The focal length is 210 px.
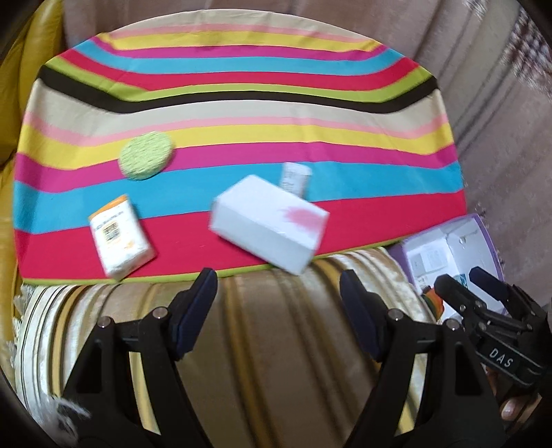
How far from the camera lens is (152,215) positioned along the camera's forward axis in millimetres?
200

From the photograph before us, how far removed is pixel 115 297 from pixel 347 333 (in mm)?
176

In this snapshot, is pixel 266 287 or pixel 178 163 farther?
pixel 178 163

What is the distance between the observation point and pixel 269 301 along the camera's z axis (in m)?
0.139

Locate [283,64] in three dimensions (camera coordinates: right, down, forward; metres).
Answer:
(0.011, -0.381, 0.436)

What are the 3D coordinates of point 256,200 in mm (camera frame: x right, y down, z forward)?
(-18, -13, 177)

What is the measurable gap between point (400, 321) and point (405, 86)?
0.560m

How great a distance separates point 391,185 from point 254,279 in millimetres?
251

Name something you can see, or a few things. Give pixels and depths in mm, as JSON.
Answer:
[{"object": "orange-and-white packet", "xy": [119, 236], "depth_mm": 154}, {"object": "pink blotch", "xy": [306, 217], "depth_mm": 179}, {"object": "gold-striped cushion", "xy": [262, 362], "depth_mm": 101}, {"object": "small white carton", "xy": [295, 177], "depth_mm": 199}, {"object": "striped cloth", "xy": [242, 86], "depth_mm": 371}]

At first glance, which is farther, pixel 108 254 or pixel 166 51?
pixel 166 51

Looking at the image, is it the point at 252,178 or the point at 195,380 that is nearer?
the point at 195,380

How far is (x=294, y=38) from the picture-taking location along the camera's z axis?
0.431 m

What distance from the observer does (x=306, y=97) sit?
0.388m

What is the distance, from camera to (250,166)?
25.7 cm

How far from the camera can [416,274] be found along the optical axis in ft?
1.031

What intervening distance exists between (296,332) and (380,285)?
84mm

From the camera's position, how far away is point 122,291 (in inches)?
5.19

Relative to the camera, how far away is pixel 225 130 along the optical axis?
0.287 metres
